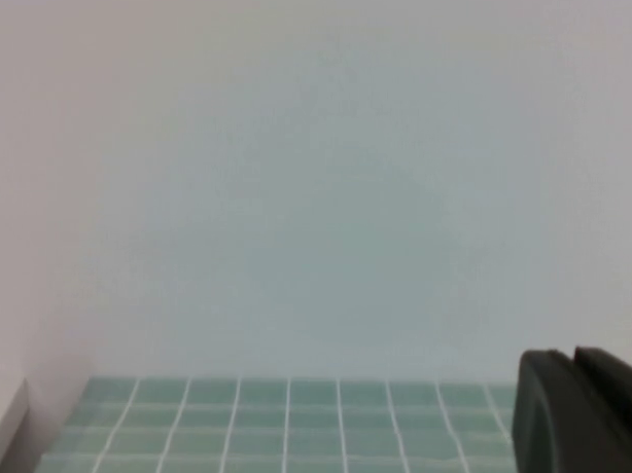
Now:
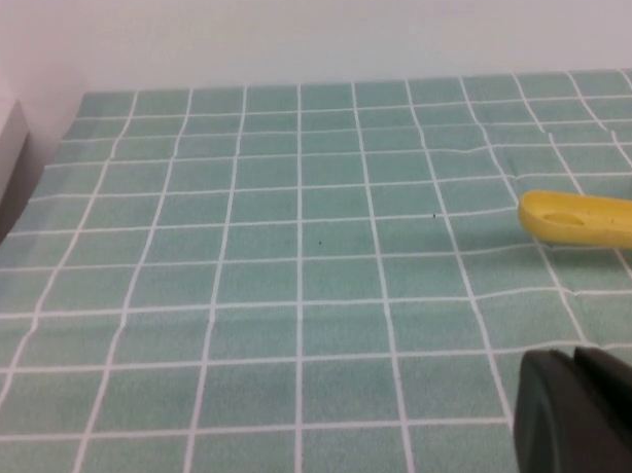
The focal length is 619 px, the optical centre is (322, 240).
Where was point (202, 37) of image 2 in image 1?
[206, 334]
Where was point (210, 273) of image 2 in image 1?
out of view
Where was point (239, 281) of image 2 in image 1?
out of view
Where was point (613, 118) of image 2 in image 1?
hidden
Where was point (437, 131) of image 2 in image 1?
[415, 438]
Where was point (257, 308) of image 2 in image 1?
out of view
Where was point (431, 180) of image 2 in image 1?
out of view
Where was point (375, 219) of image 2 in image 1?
out of view
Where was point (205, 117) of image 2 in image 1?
[199, 409]
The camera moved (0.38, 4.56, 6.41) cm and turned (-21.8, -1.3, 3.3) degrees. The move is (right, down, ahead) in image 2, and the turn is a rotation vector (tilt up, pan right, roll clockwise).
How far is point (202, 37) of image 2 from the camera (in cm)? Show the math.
Same point in image 1: (206, 334)
Lens distortion: small
With the camera's turn undone = (206, 334) rotated by (21.8, 1.3, -3.3) degrees = (218, 102)
Parallax in y = 102 - 37 = 65 px
Pixels from centre = 102 - 240 = -138 px
Depth = (focal length * move down - pixels from centre * move ahead) / parallax = (619 * 4.56 - (-138) * 6.41) / 65 = (2822.64 - (-884.58)) / 65 = 3707.22 / 65 = 57.0 cm
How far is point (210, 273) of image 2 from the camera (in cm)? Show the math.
Same point in image 1: out of view, so can't triangulate
Depth ≈ 39.5 cm
